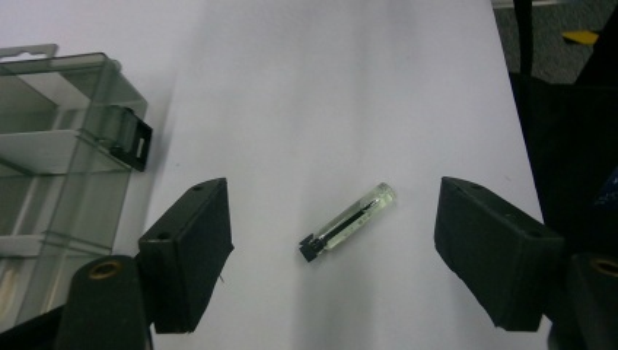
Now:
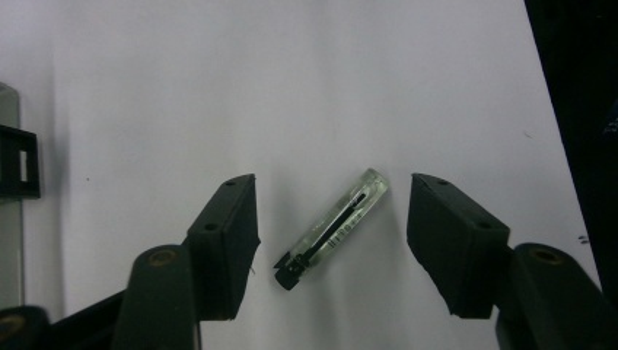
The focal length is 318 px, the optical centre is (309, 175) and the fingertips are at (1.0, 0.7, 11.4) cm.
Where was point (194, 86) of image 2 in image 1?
[265, 113]
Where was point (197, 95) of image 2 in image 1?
[266, 119]
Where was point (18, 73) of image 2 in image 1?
[150, 91]
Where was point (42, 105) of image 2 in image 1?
[160, 113]
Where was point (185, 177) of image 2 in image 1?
[247, 172]
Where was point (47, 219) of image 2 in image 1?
[143, 188]
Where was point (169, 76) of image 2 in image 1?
[249, 105]
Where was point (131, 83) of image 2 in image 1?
[223, 107]
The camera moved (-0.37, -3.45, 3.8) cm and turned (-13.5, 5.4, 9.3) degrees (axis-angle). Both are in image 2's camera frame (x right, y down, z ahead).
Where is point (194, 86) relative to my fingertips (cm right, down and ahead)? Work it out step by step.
Same point in image 1: (265, 113)
Lens distortion: small
Corrected for the turn = (265, 113) rotated by (13.5, -5.4, -9.3) degrees = (212, 40)
Disparity in y = 40 − 86 = -46 px
Pixels from centre = 40 − 175 = -135 px
Depth = (focal length × move down − pixels from centre × move ahead) / disparity = (318 × (-3.45) − (-135) × 3.8) / (-46) = (-1097.1 − (-513)) / (-46) = -584.1 / (-46) = 12.7 cm
Right of the camera = (x − centre x) × depth / focal length = (194 − 309) × 12.7 / 318 = -4.6 cm
Down from the camera = (y − centre y) × depth / focal length = (86 − 175) × 12.7 / 318 = -3.6 cm
Offset = (right, down, depth) − fingertips = (-4.6, -3.6, 12.7) − (1.0, 0.7, 11.4) = (-5.6, -4.3, 1.3) cm
Between the fingers? no
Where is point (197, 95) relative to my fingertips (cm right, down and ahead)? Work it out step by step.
Same point in image 1: (266, 119)
Lens distortion: small
Corrected for the turn = (266, 119) rotated by (13.5, -5.4, -9.3) degrees = (215, 46)
Disparity in y = 46 − 95 = -49 px
Pixels from centre = 46 − 175 = -129 px
Depth = (focal length × move down − pixels from centre × move ahead) / disparity = (318 × (-3.45) − (-129) × 3.8) / (-49) = (-1097.1 − (-490.2)) / (-49) = -606.9 / (-49) = 12.4 cm
Right of the camera = (x − centre x) × depth / focal length = (197 − 309) × 12.4 / 318 = -4.4 cm
Down from the camera = (y − centre y) × depth / focal length = (95 − 175) × 12.4 / 318 = -3.1 cm
Offset = (right, down, depth) − fingertips = (-4.4, -3.1, 12.4) − (1.0, 0.7, 11.4) = (-5.4, -3.8, 1.0) cm
Between the fingers? no
